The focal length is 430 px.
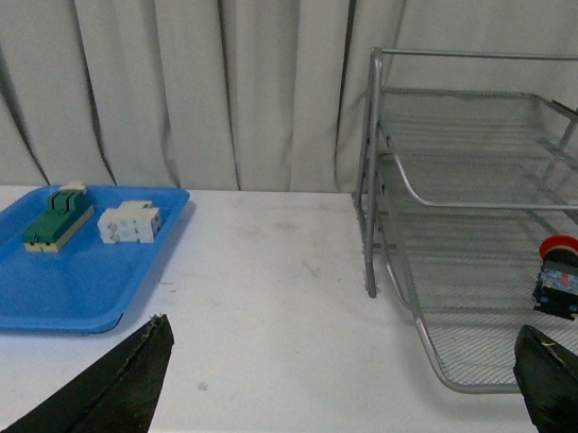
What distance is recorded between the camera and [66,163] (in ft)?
2.449

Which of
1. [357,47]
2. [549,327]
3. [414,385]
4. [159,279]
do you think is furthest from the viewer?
[357,47]

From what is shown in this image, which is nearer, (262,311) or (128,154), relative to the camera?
(262,311)

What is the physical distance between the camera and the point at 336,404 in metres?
0.379

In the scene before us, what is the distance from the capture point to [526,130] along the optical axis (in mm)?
666

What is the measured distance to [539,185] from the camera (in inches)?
26.12

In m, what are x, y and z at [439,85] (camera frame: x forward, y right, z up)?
(0.640, 0.227, 0.198)

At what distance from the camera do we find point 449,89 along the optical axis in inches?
25.30

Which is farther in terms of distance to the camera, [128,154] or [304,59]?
[128,154]

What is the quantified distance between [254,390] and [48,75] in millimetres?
574

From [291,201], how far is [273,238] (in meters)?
0.123

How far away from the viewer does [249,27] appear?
0.609 metres

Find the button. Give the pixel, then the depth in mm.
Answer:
(562, 279), 349 mm

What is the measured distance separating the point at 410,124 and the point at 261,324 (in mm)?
400

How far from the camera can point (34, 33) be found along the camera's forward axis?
63.1 cm

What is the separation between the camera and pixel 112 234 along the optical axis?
0.609 m

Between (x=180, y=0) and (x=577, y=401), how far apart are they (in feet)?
2.125

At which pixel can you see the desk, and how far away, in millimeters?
(277, 289), 526 millimeters

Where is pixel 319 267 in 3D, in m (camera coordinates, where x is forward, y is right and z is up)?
(0.565, 0.041, -0.069)
